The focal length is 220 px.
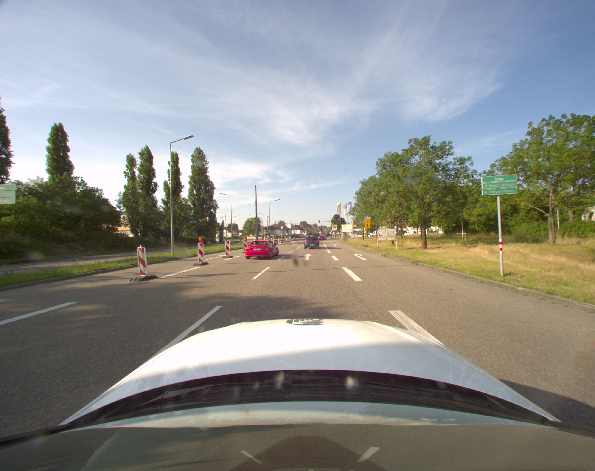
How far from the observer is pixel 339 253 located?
18389mm

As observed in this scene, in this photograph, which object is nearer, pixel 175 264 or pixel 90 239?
pixel 175 264

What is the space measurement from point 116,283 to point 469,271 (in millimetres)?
12339

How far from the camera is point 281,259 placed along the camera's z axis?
14.5m

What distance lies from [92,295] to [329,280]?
6734 mm

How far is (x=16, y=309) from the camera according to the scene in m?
4.97

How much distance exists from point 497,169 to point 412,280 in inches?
626

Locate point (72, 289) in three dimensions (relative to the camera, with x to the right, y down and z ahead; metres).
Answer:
(-6.88, 1.65, 6.69)

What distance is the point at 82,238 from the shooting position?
1156 inches

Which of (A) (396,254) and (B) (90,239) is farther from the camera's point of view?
(B) (90,239)

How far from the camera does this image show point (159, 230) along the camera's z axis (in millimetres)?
43861

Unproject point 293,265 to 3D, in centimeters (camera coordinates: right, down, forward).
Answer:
(-41, 156, 1122)

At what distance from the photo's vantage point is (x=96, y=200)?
30647mm

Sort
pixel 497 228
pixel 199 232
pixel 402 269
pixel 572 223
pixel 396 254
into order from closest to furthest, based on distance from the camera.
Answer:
pixel 402 269, pixel 396 254, pixel 572 223, pixel 497 228, pixel 199 232

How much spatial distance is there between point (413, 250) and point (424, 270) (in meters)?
10.4

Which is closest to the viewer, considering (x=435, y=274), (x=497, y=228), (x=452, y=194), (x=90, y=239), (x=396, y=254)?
(x=435, y=274)

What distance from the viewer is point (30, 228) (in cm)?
2598

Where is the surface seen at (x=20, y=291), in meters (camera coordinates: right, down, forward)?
(-8.35, 1.66, 6.62)

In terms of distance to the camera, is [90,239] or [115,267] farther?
[90,239]

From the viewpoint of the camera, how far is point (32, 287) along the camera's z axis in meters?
7.11

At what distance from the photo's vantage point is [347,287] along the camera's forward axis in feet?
20.8

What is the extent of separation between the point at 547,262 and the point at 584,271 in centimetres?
240

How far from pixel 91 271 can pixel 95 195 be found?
33500 millimetres
